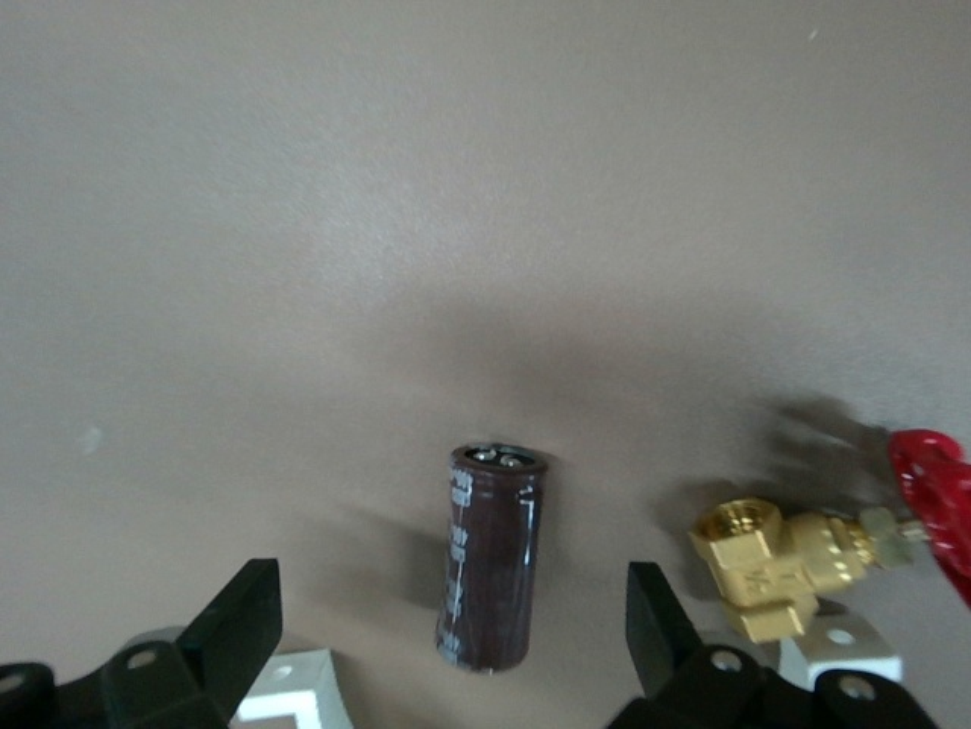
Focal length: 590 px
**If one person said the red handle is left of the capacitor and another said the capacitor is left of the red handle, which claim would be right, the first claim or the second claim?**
The second claim

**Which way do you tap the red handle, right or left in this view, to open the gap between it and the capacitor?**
Right

